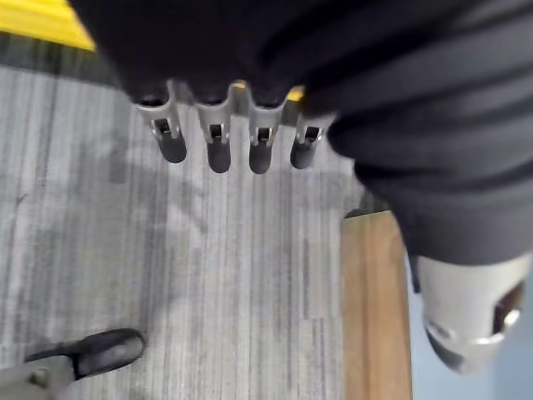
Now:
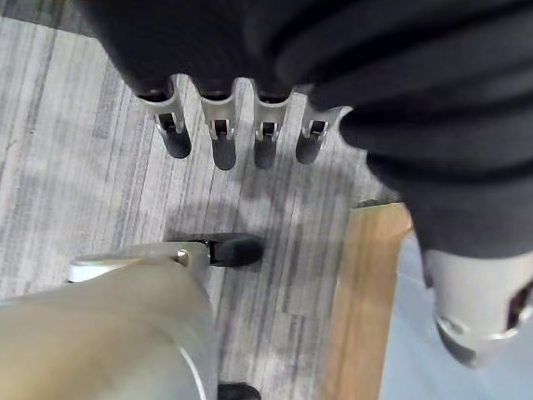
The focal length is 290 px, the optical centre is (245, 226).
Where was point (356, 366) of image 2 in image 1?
[375, 352]
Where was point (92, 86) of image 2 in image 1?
[102, 133]
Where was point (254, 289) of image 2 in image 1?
[277, 303]
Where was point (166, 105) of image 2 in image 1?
on the gripper
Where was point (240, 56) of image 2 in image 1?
on the gripper
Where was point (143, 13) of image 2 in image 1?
on the gripper
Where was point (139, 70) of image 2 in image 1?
on the gripper
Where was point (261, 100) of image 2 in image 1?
on the gripper
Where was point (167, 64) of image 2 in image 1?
on the gripper
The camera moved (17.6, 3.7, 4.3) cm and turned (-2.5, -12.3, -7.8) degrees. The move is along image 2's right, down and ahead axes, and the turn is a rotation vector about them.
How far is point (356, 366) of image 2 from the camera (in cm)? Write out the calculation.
Match in image 1: (375, 352)
Lens distortion: small
With the camera's turn undone = (375, 352) rotated by (2.5, 12.3, 7.8) degrees = (434, 374)
Parallax in x = 434 - 356 = 78 px
Pixels from centre = 434 - 245 = 189 px
Depth = (focal length * move right - pixels from centre * move ahead) / parallax = (290 * 17.6 - 189 * 4.3) / 78 = (5104 - 812.7) / 78 = 4291.3 / 78 = 55.0 cm
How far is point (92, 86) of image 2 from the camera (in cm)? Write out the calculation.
Match in image 1: (102, 133)
Lens distortion: small
With the camera's turn undone = (102, 133) rotated by (2.5, 12.3, 7.8) degrees = (185, 113)
Parallax in x = 185 - 92 = 93 px
Pixels from centre = 185 - 245 = -60 px
Depth = (focal length * move right - pixels from centre * move ahead) / parallax = (290 * 17.6 - (-60) * 4.3) / 93 = (5104 - (-258)) / 93 = 5362 / 93 = 57.7 cm
